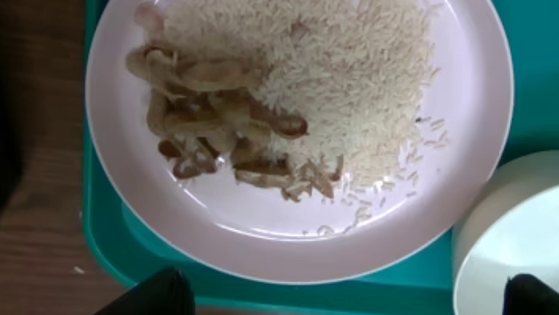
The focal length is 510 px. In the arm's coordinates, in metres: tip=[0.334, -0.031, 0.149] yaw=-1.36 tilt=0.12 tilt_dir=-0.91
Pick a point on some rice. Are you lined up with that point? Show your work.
Rice: at (293, 2)
Where the gripper would land: (315, 67)
Gap right in the image ≈ -0.008 m
Gap up in the image ≈ 0.027 m
Image right, in the arm's axes = (cos(yaw), sin(yaw)) = (cos(-1.36), sin(-1.36)) = (0.209, -0.978)
Image up, in the arm's axes = (-sin(yaw), cos(yaw)) = (0.978, 0.209)
Move = gap right × image right + gap up × image up = -0.008 × (0.209, -0.978) + 0.027 × (0.978, 0.209) = (0.025, 0.013) m
Goal = tip + move = (0.334, -0.031) + (0.025, 0.013) = (0.359, -0.018) m
Length of the move = √(0.025² + 0.013²) = 0.028 m
Lined up (within 0.02 m)? 0.028 ≥ 0.02, so no
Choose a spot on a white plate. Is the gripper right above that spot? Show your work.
White plate: at (265, 238)
Where the gripper would land: (315, 67)
Gap right in the image ≈ -0.027 m
Gap up in the image ≈ -0.096 m
Image right, in the arm's axes = (cos(yaw), sin(yaw)) = (cos(-1.36), sin(-1.36)) = (0.209, -0.978)
Image up, in the arm's axes = (-sin(yaw), cos(yaw)) = (0.978, 0.209)
Move = gap right × image right + gap up × image up = -0.027 × (0.209, -0.978) + (-0.096) × (0.978, 0.209) = (-0.100, 0.006) m
Goal = tip + move = (0.334, -0.031) + (-0.100, 0.006) = (0.234, -0.025) m
Length of the move = √((-0.100)² + 0.006²) = 0.100 m
Lined up (within 0.02 m)? 0.100 ≥ 0.02, so no
